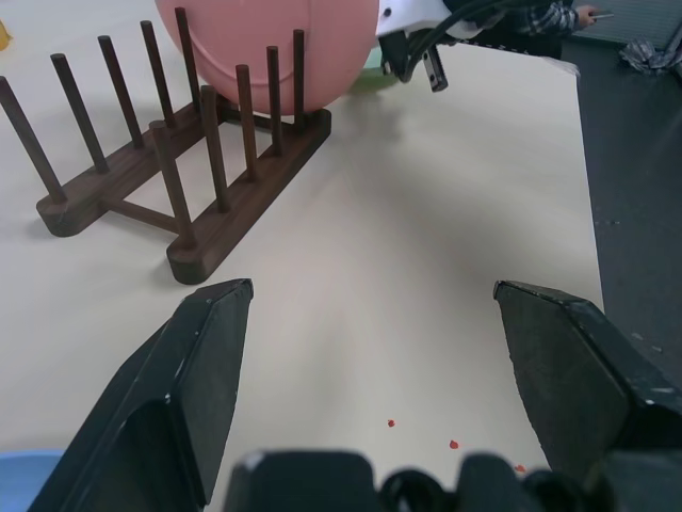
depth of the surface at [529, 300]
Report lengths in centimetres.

9.0

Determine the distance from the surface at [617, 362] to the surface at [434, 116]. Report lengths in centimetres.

35.7

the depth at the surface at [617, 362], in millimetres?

65

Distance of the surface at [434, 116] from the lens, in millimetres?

388

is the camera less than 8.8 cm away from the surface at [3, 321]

No.

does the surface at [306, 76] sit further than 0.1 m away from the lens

Yes.

